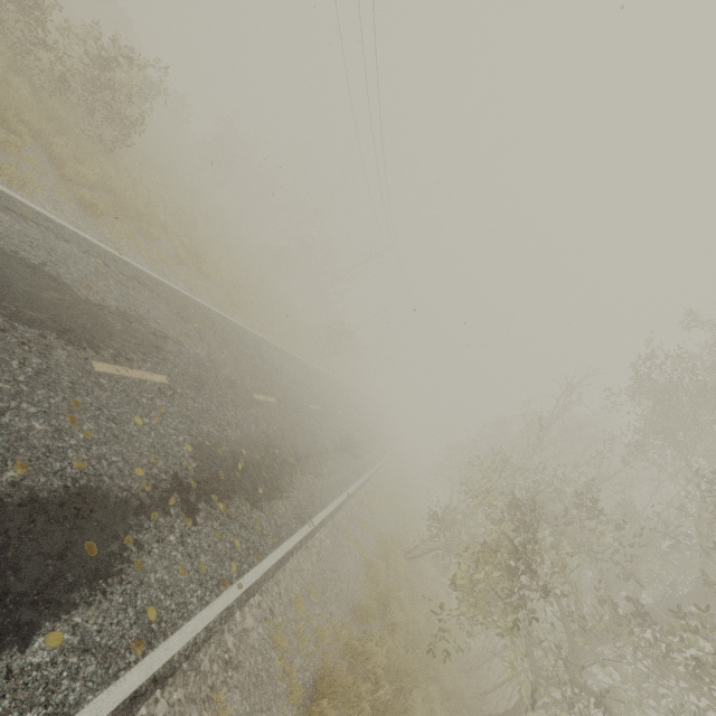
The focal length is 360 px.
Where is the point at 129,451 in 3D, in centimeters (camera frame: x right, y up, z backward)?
(-301, -123, -471)

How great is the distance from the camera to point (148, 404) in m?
5.62

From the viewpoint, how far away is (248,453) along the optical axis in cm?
765

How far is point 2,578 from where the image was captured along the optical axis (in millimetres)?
2828

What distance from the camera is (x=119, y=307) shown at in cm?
659

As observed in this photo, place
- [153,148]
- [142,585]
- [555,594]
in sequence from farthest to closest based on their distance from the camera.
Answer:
[153,148] > [555,594] > [142,585]

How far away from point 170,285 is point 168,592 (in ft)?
25.5

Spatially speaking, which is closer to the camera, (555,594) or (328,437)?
(555,594)

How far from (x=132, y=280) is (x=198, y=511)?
17.6 ft

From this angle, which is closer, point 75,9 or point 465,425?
point 75,9

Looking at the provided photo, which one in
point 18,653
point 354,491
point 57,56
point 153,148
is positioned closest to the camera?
point 18,653

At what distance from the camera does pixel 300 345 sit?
935 inches

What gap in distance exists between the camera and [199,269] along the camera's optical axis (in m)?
13.4

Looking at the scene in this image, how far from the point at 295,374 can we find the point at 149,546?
39.7 ft

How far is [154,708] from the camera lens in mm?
3395

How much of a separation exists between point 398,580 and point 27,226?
13.6m

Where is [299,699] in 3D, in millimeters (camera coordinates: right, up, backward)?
(-842, -4900, -5133)

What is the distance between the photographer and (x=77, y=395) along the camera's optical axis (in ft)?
14.8

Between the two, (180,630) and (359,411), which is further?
(359,411)

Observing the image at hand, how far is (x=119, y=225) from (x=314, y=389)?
34.7ft
